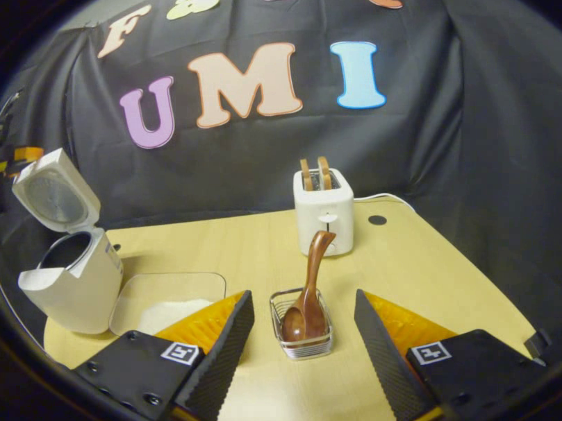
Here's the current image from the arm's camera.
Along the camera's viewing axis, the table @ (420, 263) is 415 mm out.
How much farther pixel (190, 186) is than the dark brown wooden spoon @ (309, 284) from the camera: 525 mm.
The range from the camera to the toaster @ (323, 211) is 429 mm.
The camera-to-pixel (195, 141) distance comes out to 711 mm.
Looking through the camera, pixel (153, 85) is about 597 mm away.
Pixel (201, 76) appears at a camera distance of 594 mm.
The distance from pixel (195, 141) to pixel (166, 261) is 459 mm.
